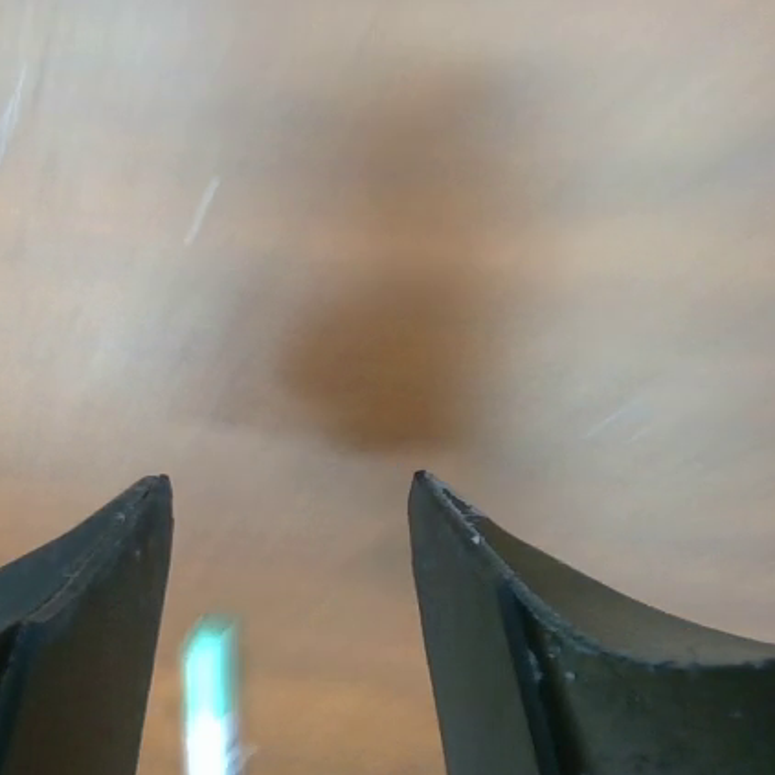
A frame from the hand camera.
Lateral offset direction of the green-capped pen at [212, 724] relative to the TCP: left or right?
Going by the photo, left.

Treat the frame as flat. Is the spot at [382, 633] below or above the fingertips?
The spot at [382, 633] appears below the fingertips in the frame.

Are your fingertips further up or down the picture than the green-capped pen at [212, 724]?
The fingertips are further up in the picture.

